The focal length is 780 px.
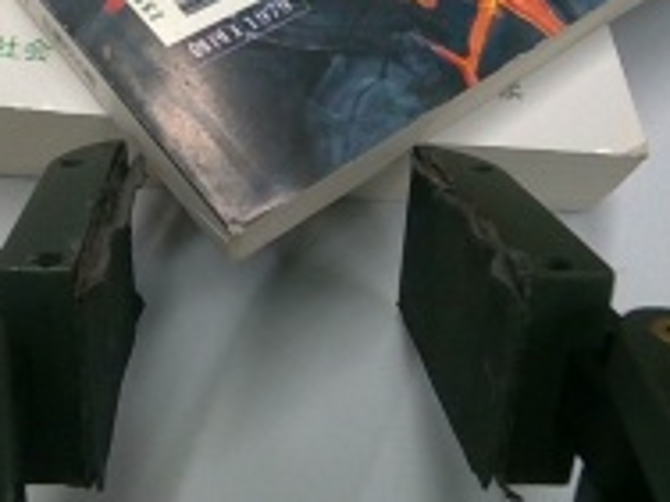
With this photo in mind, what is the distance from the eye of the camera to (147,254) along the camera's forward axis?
0.354ft

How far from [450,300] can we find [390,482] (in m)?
0.03

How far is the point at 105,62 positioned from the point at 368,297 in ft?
0.16

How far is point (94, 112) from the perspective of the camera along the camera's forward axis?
97 mm

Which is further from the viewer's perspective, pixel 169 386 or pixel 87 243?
pixel 169 386

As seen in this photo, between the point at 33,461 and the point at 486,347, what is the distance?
4.6 cm

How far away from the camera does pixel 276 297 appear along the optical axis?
0.11 m

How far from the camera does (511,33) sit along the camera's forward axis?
0.355 ft

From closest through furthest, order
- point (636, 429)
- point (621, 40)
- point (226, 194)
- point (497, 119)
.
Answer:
1. point (636, 429)
2. point (226, 194)
3. point (497, 119)
4. point (621, 40)

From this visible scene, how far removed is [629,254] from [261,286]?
0.186 ft

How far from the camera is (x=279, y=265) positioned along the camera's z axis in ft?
0.37

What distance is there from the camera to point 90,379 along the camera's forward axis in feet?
0.23

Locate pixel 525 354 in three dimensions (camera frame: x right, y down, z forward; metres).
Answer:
(0.017, 0.009, 0.075)

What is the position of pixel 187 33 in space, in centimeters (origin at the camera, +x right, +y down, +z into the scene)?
(-1.8, -2.6, 9.0)

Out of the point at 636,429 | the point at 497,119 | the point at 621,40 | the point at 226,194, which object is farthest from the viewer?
the point at 621,40

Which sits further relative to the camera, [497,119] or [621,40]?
[621,40]

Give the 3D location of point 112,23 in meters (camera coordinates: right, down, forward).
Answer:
(-0.029, -0.029, 0.095)

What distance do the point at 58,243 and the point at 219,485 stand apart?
42 mm

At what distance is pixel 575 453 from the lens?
79 millimetres

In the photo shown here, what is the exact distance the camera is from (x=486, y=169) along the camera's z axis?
0.296 feet

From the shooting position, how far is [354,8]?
0.10 m

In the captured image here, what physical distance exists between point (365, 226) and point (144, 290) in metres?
0.03
